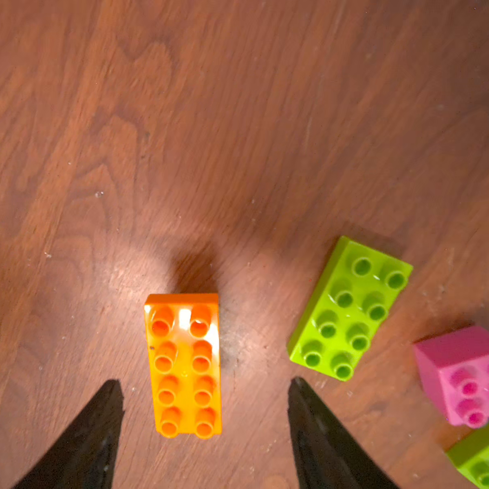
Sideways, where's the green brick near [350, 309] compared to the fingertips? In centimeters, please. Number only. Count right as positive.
6.6
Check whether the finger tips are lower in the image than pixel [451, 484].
no
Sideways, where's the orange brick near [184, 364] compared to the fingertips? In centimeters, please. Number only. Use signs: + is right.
-1.2
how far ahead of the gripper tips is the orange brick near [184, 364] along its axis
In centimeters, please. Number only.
2.2
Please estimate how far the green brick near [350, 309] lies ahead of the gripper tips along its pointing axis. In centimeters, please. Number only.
4.1
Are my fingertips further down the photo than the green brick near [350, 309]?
yes
